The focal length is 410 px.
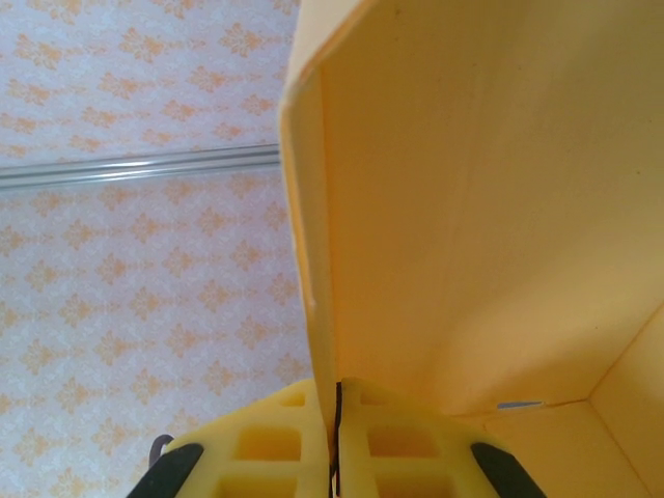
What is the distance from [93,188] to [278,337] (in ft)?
1.495

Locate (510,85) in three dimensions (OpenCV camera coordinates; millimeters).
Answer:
(33, -30, 77)

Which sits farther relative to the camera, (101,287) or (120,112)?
(101,287)

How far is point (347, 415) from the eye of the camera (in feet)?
0.237

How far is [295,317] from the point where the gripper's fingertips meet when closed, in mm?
643

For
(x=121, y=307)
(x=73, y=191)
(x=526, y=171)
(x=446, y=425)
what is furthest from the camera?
(x=73, y=191)

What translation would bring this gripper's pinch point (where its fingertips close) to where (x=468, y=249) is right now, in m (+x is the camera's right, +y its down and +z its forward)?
(0.033, -0.034, 0.010)

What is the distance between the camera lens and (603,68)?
7.6 centimetres

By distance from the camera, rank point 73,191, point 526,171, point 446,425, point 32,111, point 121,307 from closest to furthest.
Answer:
point 446,425 < point 526,171 < point 32,111 < point 121,307 < point 73,191

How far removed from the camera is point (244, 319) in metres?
0.722

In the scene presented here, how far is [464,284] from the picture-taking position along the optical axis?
111 millimetres

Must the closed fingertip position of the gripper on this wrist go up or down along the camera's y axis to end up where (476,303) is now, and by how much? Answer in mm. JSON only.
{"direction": "up", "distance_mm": 18}

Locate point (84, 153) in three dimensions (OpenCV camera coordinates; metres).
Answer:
(-0.454, -0.167, 0.725)

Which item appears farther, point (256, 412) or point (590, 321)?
point (590, 321)

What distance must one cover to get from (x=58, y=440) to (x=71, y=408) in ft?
0.166

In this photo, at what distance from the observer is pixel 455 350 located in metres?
0.132

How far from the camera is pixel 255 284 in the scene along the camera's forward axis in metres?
0.738

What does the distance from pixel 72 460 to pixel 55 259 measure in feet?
1.124

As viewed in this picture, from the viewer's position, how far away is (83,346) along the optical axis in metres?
0.698

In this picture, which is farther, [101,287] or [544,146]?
[101,287]

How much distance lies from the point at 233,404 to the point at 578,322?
65.9 cm

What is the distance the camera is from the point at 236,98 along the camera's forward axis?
0.628 metres

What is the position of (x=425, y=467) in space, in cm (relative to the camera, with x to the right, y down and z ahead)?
(1.3, 3.2, 5.7)

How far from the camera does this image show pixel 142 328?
0.710 metres

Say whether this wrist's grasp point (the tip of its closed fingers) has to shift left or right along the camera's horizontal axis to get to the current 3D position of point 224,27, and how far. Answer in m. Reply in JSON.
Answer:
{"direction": "left", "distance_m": 0.136}

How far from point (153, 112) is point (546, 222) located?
26.42 inches

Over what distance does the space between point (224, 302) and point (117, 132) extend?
0.341 m
